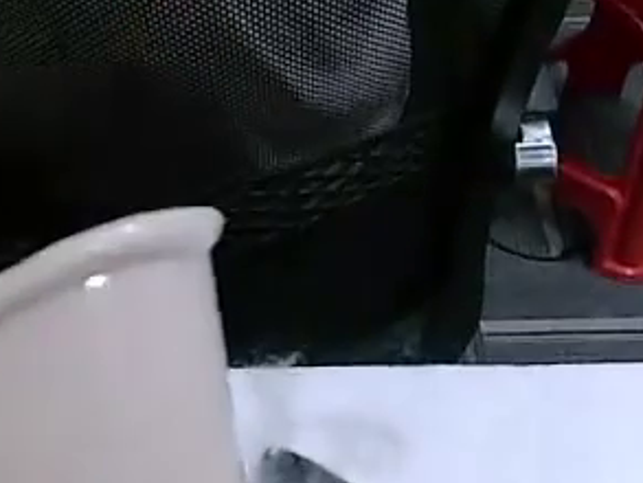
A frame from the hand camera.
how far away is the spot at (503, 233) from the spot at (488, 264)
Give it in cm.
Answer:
It's about 6.5 cm.
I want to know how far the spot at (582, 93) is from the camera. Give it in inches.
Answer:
The spot at (582, 93) sits about 63.3 in away.
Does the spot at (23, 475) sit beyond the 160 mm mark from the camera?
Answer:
no
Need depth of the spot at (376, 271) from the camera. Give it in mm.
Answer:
Estimated at 713 mm.
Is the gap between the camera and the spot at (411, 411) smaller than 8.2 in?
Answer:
no
